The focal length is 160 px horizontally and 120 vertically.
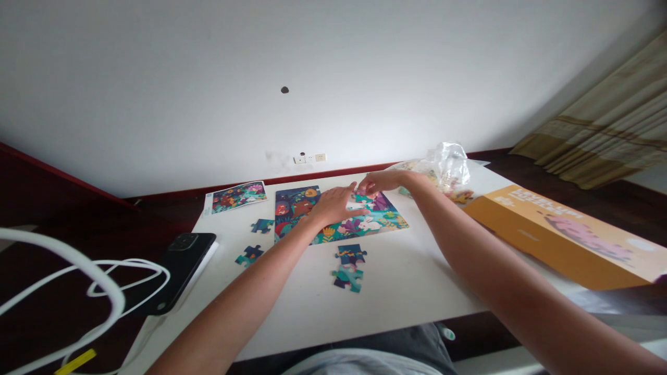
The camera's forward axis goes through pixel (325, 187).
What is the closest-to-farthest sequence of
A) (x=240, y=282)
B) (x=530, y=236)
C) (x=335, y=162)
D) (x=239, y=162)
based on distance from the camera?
(x=240, y=282) → (x=530, y=236) → (x=335, y=162) → (x=239, y=162)

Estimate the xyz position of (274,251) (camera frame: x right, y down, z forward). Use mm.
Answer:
(-93, 156, 296)

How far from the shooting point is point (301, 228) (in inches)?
13.09

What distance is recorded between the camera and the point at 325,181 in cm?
52.2

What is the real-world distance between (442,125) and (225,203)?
1.640m

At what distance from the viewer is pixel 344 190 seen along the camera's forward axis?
1.396 ft

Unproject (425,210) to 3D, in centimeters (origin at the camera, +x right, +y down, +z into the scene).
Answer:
(18.8, 5.8, 30.2)

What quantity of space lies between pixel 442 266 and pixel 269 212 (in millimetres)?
410

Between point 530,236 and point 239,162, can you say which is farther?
point 239,162

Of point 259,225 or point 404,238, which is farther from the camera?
point 259,225

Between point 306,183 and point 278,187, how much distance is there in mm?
93

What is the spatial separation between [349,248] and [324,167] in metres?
1.154

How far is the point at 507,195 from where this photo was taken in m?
0.358

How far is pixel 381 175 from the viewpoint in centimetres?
35.6

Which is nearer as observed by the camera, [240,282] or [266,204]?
[240,282]

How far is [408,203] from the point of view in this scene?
0.427 m

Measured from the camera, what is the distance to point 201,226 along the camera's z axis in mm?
422

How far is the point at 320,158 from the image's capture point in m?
1.356

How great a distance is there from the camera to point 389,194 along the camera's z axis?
460 mm

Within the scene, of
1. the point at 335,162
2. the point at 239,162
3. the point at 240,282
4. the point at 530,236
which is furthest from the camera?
the point at 239,162

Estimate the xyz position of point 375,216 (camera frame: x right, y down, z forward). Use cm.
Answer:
(12.4, 9.7, 39.7)

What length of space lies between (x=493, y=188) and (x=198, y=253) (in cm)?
75.5

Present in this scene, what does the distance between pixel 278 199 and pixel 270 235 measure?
0.136 m
